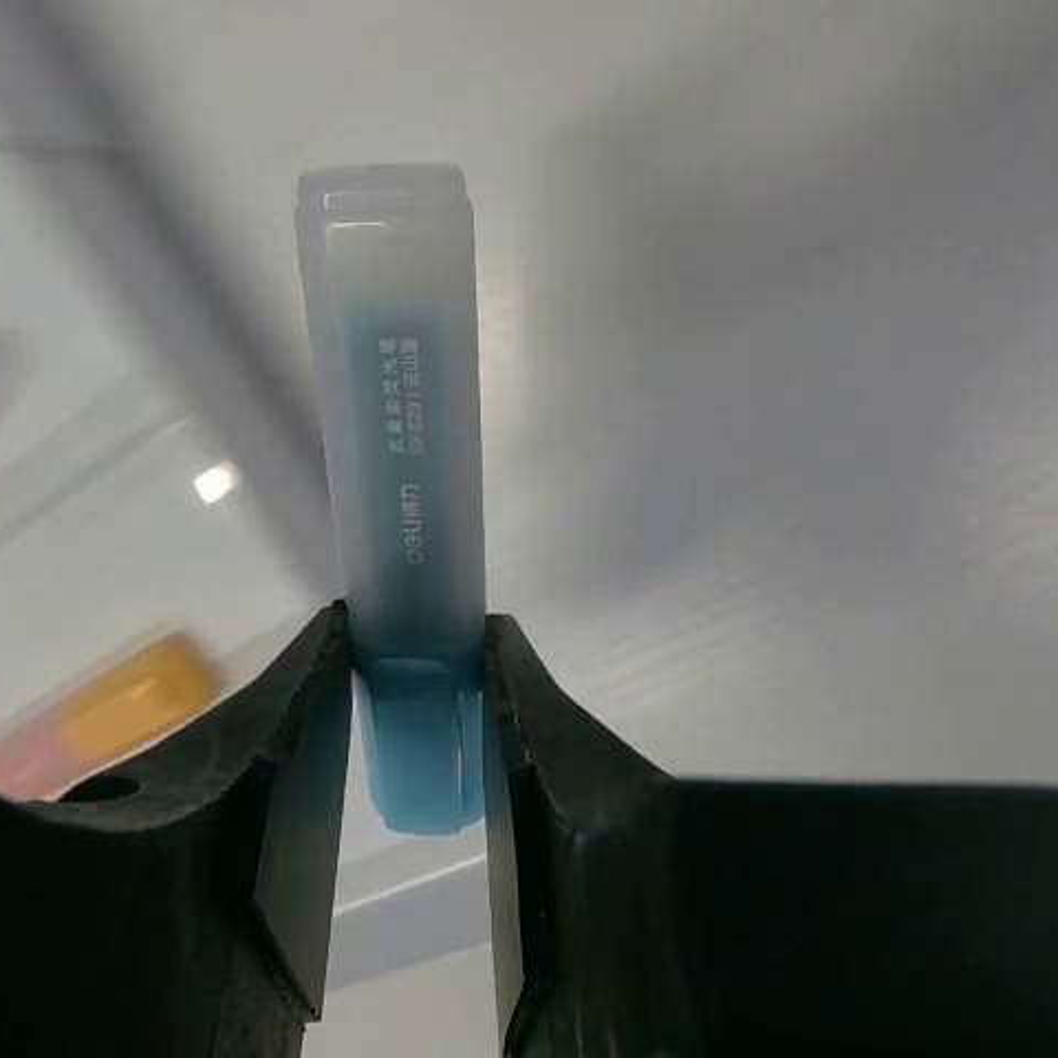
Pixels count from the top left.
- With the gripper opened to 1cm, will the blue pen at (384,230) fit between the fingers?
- No.
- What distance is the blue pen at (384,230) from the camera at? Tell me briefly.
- Estimated at 10.8cm.
